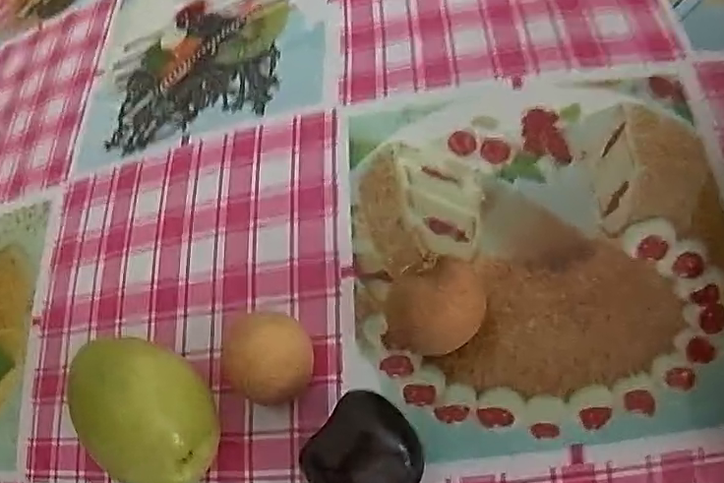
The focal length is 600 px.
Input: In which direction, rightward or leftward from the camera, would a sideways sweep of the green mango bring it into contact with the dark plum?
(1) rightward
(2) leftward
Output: 1
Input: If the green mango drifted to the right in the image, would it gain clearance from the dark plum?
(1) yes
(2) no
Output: 2
